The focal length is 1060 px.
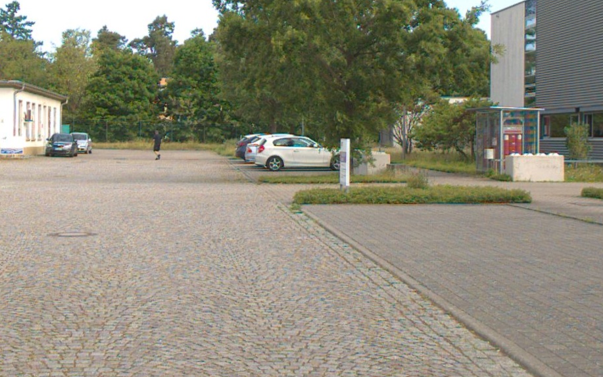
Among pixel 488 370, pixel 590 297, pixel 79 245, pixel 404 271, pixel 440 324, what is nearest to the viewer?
pixel 488 370

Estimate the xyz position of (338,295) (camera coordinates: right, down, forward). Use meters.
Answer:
(0.35, 0.98, 10.30)

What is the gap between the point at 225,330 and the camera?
8433mm

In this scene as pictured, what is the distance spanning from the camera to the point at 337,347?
785cm

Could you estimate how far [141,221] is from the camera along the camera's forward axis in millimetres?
19039

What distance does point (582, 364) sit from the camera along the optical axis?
7393 millimetres

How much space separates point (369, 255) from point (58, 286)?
468 cm

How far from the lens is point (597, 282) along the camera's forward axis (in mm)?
11149

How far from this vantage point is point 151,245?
48.2ft

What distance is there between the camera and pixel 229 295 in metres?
10.2

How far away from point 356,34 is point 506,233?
1744cm

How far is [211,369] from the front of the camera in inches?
281

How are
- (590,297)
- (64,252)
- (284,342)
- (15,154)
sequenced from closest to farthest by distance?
(284,342)
(590,297)
(64,252)
(15,154)

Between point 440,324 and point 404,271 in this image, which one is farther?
point 404,271

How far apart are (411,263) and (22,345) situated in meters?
6.12

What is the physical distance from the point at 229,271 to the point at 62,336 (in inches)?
152

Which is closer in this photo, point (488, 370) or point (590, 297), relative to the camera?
point (488, 370)

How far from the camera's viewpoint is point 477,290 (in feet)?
35.1

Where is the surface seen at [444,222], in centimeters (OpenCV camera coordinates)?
(245, 54, 1858)

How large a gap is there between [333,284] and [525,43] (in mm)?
46115

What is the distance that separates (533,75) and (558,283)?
43509mm

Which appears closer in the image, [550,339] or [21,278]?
[550,339]

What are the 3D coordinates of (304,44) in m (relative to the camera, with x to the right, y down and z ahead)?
(0.10, -4.09, 31.58)
